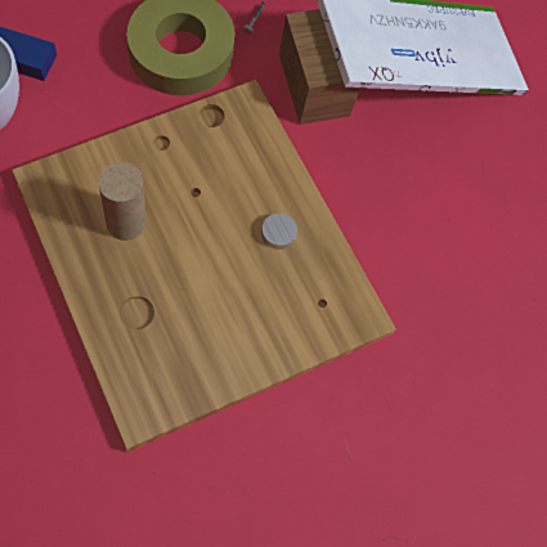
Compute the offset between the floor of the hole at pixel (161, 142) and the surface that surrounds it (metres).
0.004
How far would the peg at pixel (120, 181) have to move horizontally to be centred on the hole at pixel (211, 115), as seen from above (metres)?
0.089
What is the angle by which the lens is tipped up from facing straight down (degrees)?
22
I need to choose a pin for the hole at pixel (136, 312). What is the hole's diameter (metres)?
0.020
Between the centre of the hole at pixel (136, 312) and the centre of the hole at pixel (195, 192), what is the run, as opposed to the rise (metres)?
0.082
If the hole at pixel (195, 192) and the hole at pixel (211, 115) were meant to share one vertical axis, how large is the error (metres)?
0.054
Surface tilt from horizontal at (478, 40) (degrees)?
20
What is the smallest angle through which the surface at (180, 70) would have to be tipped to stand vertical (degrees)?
90
